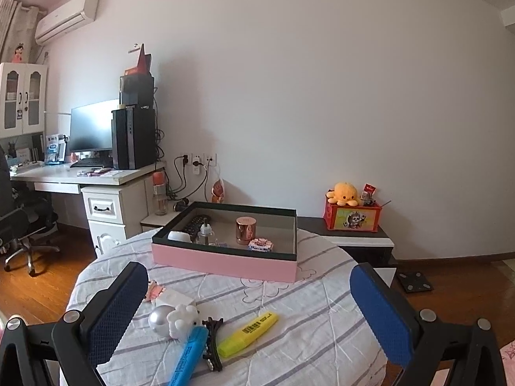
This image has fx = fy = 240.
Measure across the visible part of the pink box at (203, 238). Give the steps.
Physical span ≈ 31.4 cm
Edges: (154, 234), (296, 246)
Apparent span = √((296 - 154)² + (246 - 234)²) = 143 px
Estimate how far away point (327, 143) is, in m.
1.451
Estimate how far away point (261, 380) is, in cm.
21.9
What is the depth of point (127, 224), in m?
1.215
